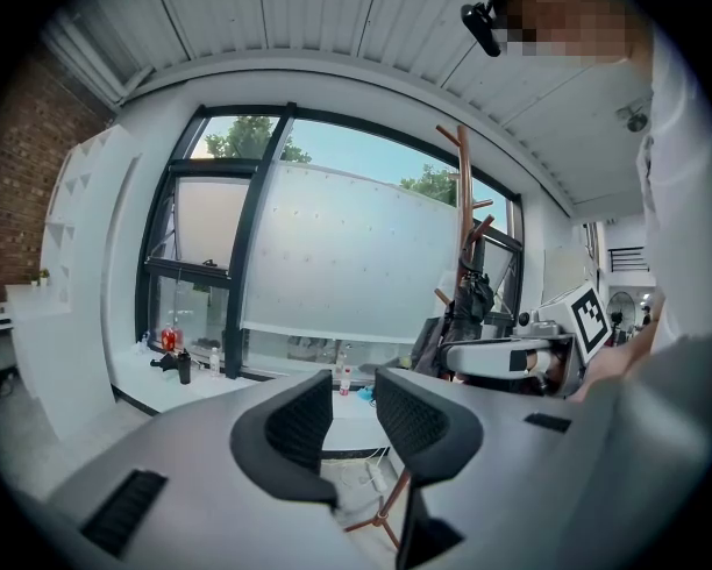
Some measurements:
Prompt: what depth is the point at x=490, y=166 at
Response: Roughly 142.9 cm from the viewpoint.

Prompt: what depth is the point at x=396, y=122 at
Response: Roughly 120.6 cm from the viewpoint.

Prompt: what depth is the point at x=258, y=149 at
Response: Roughly 107.9 cm from the viewpoint.

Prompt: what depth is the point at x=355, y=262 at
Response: Roughly 123.5 cm from the viewpoint.

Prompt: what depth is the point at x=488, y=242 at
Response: Roughly 154.3 cm from the viewpoint.

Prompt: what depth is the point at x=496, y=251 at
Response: Roughly 157.5 cm from the viewpoint.

